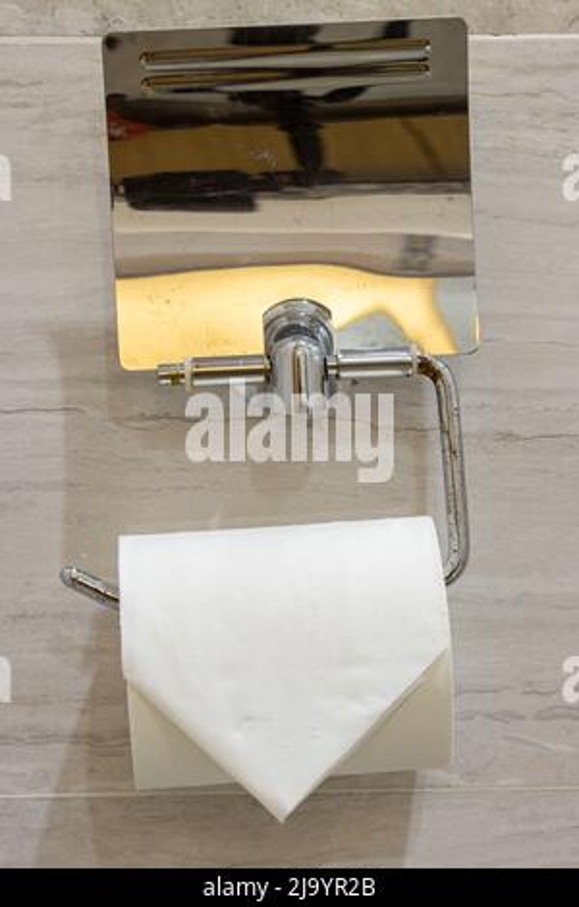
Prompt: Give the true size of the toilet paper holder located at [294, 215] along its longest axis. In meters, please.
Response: 0.186

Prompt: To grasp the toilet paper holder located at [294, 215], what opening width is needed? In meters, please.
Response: 0.116

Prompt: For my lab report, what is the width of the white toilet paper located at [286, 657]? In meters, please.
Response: 0.098

